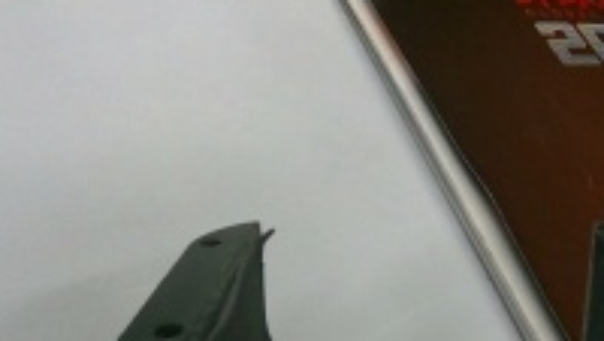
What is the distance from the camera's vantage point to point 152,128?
168 mm

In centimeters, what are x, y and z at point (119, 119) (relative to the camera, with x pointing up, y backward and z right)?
(1.2, -16.8, -4.4)

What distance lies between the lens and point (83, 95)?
17.1cm

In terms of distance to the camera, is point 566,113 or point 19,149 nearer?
point 19,149

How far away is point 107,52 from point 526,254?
12.1 cm

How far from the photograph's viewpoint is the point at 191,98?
17.8 cm

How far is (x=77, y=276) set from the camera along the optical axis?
138 mm

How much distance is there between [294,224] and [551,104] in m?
0.10

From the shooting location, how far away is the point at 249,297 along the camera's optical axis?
87mm

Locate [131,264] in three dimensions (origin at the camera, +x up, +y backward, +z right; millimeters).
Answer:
(-20, -142, -36)

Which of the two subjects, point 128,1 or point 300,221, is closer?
point 300,221

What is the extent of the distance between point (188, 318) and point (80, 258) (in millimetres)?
75

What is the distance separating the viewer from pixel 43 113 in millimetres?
164

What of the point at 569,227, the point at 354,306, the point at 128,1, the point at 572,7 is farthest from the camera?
the point at 572,7

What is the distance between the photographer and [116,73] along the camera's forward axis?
0.18 metres

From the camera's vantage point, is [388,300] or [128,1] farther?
[128,1]

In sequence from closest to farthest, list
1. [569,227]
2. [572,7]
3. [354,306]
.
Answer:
[354,306]
[569,227]
[572,7]

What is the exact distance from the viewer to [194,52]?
0.19 m

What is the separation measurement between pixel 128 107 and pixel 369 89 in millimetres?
69

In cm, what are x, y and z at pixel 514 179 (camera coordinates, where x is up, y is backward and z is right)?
(-0.2, -17.6, 5.9)

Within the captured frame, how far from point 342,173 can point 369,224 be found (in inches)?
0.66

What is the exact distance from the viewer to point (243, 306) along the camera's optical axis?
83 millimetres

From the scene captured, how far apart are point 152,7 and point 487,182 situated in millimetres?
108
